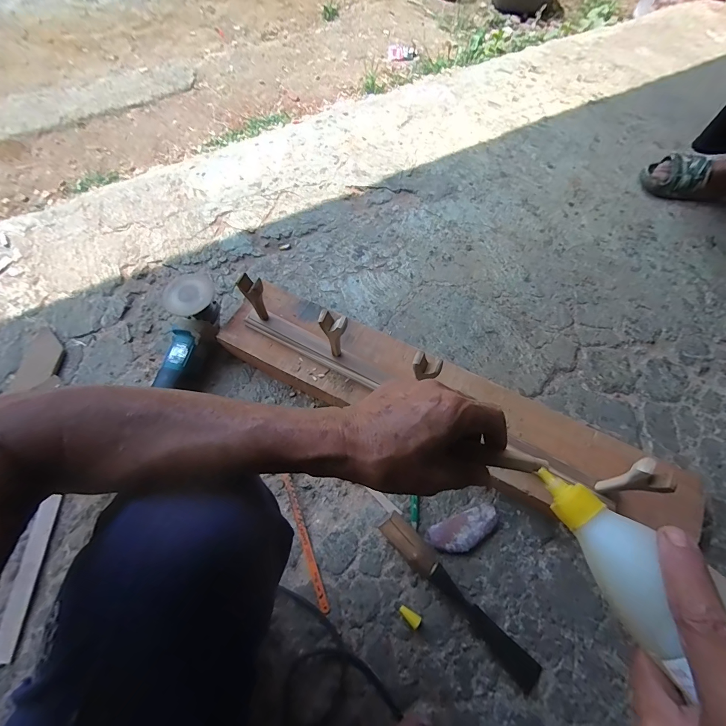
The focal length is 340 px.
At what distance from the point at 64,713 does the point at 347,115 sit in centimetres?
125.2

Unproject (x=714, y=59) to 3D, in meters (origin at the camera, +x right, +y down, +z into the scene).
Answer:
(1.159, -1.000, 1.127)

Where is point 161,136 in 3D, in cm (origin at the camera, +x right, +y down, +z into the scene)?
(-65.1, -73.1, 110.4)

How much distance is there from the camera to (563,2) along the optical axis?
5.384 feet

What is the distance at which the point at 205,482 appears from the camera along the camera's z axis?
0.222 metres

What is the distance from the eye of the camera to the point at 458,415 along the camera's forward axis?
0.234 metres

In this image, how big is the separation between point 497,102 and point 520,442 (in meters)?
1.054

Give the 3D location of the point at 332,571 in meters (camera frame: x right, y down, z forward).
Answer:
(-0.047, 0.322, 0.528)

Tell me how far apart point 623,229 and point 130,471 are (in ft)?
3.492

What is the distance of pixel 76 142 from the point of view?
110.8cm

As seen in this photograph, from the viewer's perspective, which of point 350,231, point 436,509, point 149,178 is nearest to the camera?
point 436,509

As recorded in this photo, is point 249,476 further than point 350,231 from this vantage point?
No

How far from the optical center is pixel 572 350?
69.1 centimetres

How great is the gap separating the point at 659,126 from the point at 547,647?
132.4 centimetres

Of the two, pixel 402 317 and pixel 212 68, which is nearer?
pixel 402 317

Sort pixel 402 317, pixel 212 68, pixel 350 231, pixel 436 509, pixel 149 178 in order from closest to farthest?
1. pixel 436 509
2. pixel 402 317
3. pixel 350 231
4. pixel 149 178
5. pixel 212 68

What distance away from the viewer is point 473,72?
1.126 metres

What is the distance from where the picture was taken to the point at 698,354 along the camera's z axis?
2.262ft

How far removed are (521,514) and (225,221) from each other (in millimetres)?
880

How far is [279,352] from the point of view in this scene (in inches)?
24.23

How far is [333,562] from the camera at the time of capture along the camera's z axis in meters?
0.533

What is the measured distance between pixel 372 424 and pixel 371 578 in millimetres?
408

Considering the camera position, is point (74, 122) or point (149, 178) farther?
point (74, 122)
